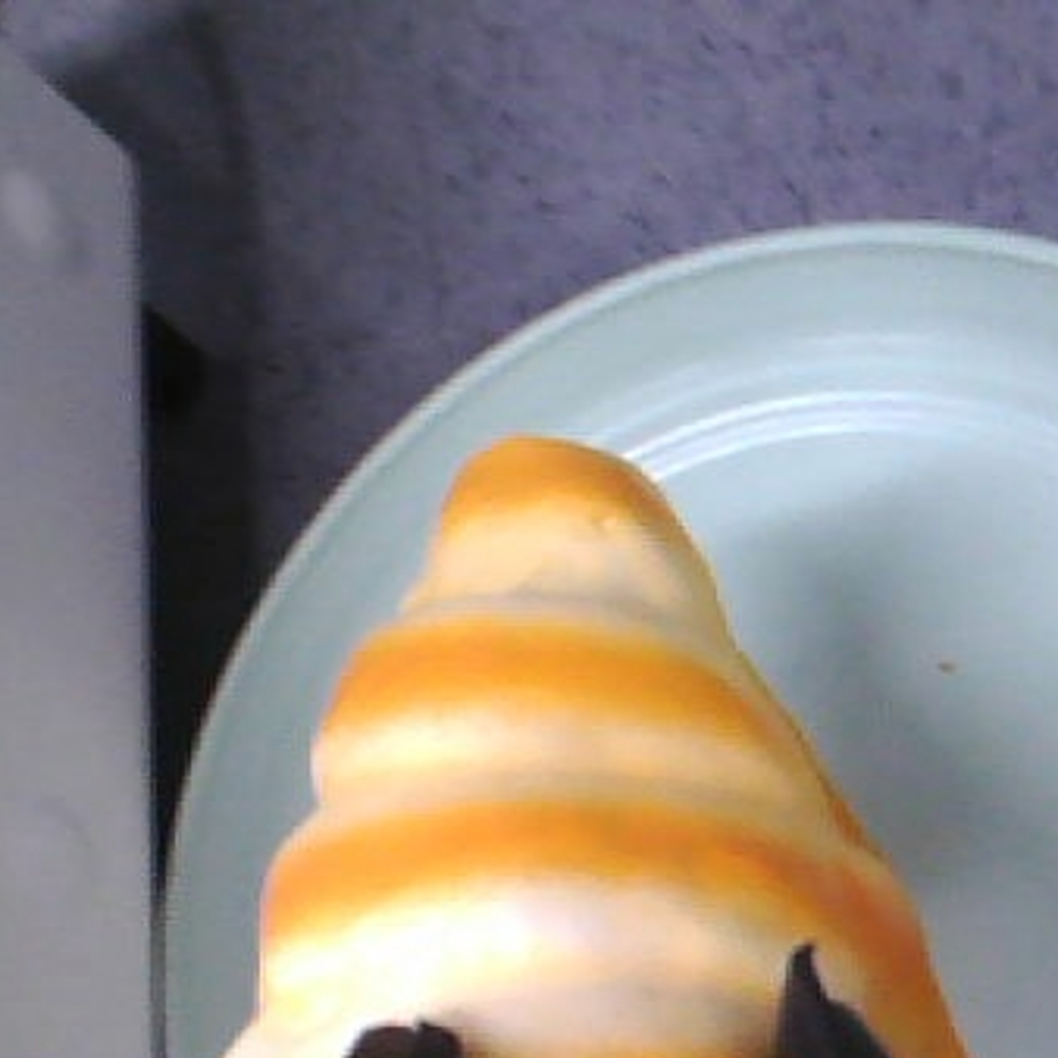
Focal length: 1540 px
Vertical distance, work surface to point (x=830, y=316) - 0.021 m.
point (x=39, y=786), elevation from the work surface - 0.057 m.
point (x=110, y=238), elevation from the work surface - 0.041 m.
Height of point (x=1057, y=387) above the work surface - 0.017 m.
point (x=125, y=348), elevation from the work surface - 0.038 m.
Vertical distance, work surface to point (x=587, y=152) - 0.000 m.
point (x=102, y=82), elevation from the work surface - 0.000 m.
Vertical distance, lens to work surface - 0.223 m.
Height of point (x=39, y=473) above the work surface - 0.059 m.
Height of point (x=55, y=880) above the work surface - 0.054 m.
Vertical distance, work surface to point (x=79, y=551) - 0.050 m.
